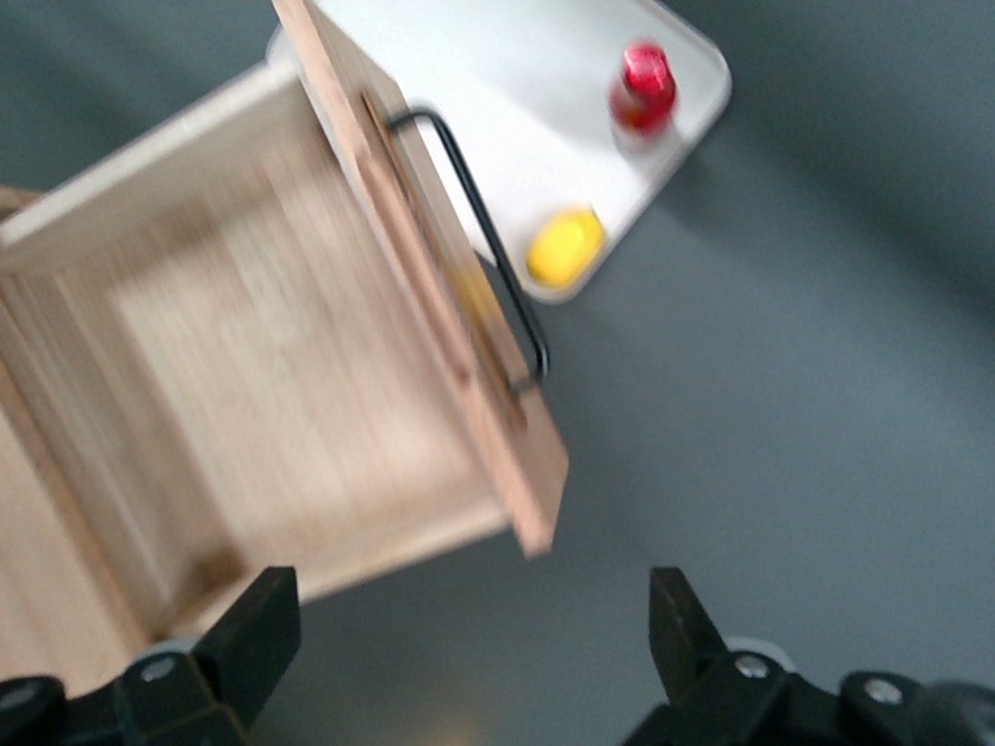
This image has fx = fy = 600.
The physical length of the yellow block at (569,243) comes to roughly 8.1 cm.
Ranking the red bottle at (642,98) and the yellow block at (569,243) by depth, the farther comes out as the yellow block.
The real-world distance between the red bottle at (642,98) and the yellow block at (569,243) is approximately 13.5 cm.
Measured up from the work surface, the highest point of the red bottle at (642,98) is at 11.0 cm.
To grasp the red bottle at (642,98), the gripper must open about 5.0 cm.
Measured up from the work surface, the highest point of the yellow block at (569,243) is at 4.1 cm.
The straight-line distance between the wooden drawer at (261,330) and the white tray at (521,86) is 34.0 cm.
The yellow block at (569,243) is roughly 5.4 cm across.
